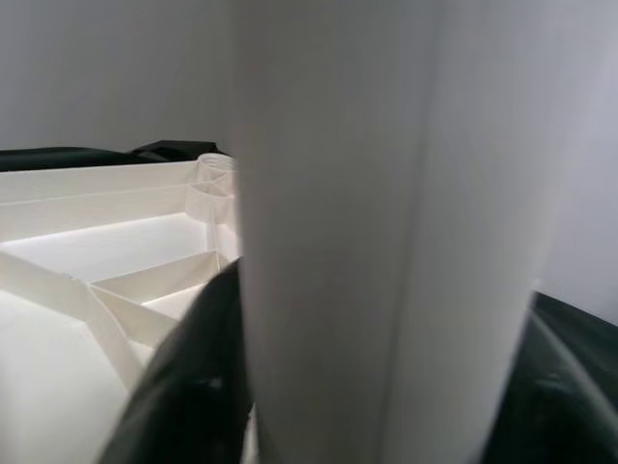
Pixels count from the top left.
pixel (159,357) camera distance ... 0.062 m
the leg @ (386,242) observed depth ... 0.054 m
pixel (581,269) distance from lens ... 0.414 m
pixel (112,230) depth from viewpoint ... 0.359 m
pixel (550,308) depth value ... 0.072 m
